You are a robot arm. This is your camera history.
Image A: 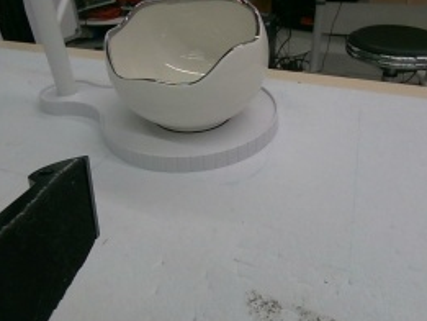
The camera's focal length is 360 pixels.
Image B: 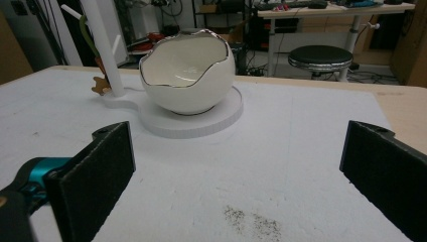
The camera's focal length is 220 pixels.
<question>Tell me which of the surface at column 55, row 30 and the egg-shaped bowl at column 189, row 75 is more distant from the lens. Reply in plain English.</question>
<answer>The surface at column 55, row 30 is further away.</answer>
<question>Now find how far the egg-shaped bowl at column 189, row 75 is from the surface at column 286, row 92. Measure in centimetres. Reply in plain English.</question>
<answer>Estimated: 17.3cm.</answer>
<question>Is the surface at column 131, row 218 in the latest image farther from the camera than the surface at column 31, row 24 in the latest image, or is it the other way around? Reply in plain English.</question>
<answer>The surface at column 31, row 24 in the latest image lies farther out.</answer>
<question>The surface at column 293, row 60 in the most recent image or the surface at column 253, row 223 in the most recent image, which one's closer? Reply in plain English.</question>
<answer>The surface at column 253, row 223 in the most recent image is closer.</answer>
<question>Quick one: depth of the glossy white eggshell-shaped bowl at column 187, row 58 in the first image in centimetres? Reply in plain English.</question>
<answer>It's roughly 33.2cm from the lens.</answer>
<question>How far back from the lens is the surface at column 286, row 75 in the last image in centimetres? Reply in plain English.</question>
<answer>Roughly 204.1cm from the viewpoint.</answer>
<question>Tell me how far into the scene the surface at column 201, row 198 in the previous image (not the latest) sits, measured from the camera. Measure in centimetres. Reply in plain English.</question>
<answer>It's 25.8cm away.</answer>
